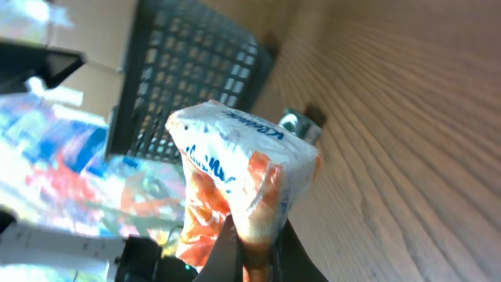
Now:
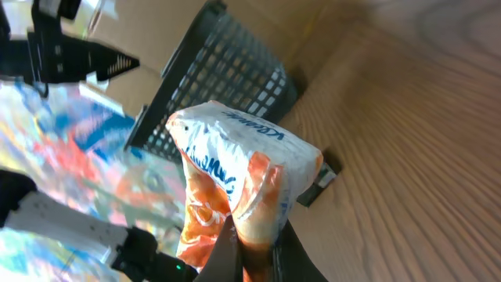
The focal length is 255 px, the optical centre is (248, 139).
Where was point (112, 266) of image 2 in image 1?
[115, 280]
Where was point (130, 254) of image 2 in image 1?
[133, 265]
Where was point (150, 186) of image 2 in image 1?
[153, 193]
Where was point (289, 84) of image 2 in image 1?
[261, 51]
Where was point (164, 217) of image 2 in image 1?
[175, 220]
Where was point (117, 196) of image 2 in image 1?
[123, 210]
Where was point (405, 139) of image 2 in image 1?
[387, 64]
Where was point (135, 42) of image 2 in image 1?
[98, 48]
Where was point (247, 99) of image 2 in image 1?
[220, 76]
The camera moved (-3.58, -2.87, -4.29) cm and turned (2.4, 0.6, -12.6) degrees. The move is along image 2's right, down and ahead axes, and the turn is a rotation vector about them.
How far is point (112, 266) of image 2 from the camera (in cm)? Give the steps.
In image 1: (115, 280)
Lens distortion: small
Corrected for the turn = (115, 280) rotated by (-2.4, -0.6, 12.6) degrees = (79, 261)
Shift in x = 79 − 112 = -33 px
Pixels from centre = 79 − 248 = -169 px
Depth = (focal length × move right − pixels from centre × move ahead) / shift = (255 × (-3.58) − (-169) × (-4.29)) / (-33) = (-912.9 − 725.01) / (-33) = -1637.91 / (-33) = 49.6 cm
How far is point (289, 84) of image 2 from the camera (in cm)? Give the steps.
In image 1: (261, 51)
Lens distortion: small
Corrected for the turn = (261, 51) rotated by (-2.4, -0.6, 12.6) degrees = (276, 67)
Shift in y = 67 − 84 = -17 px
Pixels from centre = 67 − 139 = -72 px
Depth = (focal length × move down − pixels from centre × move ahead) / shift = (255 × (-2.87) − (-72) × (-4.29)) / (-17) = (-731.85 − 308.88) / (-17) = -1040.73 / (-17) = 61.2 cm
